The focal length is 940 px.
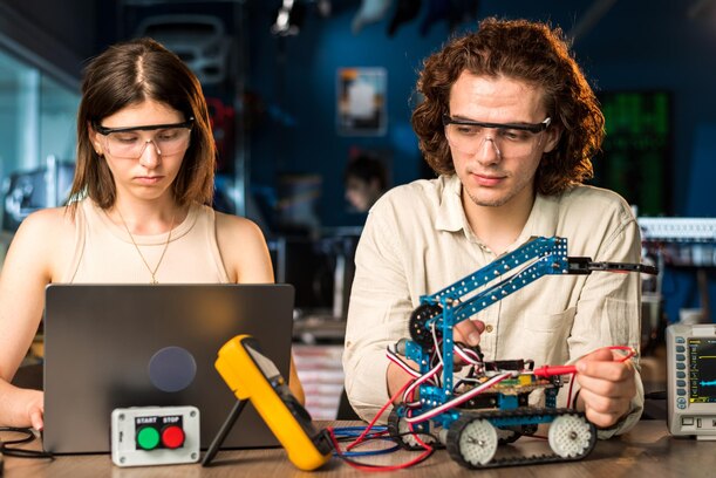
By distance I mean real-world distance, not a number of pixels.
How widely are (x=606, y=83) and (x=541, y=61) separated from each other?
5042 mm

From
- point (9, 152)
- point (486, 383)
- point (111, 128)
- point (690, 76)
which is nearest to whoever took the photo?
point (486, 383)

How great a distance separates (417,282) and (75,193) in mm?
753

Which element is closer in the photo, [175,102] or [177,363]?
[177,363]

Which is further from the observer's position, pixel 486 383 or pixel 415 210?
pixel 415 210

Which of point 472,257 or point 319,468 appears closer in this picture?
point 319,468

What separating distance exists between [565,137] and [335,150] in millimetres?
4896

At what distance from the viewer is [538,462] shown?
1316 mm

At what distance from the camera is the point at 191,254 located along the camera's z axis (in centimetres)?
204

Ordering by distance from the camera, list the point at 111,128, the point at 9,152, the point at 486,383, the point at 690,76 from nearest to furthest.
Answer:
the point at 486,383
the point at 111,128
the point at 9,152
the point at 690,76

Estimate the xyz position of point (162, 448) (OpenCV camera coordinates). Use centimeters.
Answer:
(-27, 29, 131)

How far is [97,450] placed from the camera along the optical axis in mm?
1352

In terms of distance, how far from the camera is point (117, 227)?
6.59 feet

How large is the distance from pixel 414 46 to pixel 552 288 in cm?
515

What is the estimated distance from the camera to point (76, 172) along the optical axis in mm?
1968

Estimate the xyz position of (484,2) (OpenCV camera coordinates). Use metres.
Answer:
(0.90, -1.68, 6.68)

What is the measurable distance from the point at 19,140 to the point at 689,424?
498 centimetres

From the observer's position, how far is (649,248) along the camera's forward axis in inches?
155

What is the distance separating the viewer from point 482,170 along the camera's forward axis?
1686mm

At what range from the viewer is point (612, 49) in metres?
6.63

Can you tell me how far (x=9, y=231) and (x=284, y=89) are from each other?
253 centimetres

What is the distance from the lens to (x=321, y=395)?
3980 millimetres

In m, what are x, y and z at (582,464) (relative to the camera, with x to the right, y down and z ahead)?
(0.32, 0.32, 1.34)
